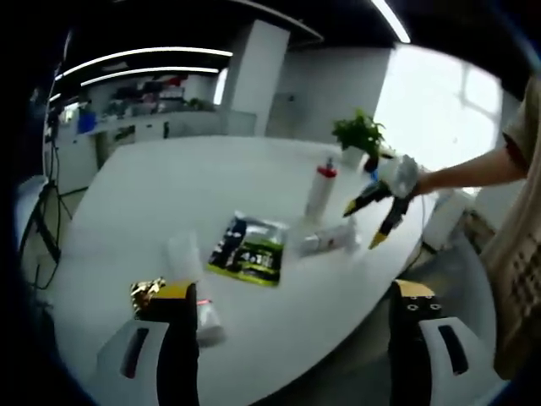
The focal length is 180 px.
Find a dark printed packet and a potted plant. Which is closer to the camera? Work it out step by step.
Dark printed packet: at (248, 251), depth ≈ 29.2 cm
Potted plant: at (357, 134), depth ≈ 95.6 cm
Comparison: 29.2 < 95.6
Closer to the camera: dark printed packet
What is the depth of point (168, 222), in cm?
30.0
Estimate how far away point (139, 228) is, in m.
0.261
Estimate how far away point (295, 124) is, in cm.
305.2
